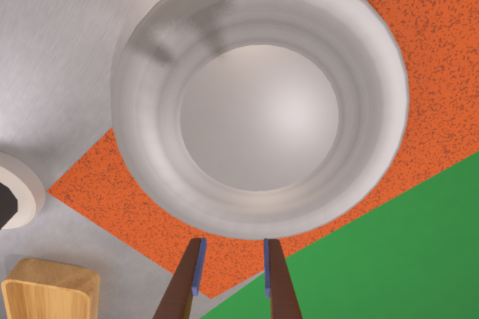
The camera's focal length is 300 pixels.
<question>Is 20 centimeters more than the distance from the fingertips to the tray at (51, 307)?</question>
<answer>nope</answer>
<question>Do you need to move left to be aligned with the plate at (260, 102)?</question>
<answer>nope</answer>
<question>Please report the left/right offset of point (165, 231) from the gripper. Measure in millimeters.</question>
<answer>94 to the left</answer>
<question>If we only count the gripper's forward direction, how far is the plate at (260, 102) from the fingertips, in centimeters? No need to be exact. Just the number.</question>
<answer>14</answer>
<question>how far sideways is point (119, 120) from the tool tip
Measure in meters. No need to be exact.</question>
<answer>0.11 to the left</answer>
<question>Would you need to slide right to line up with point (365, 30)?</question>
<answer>yep</answer>
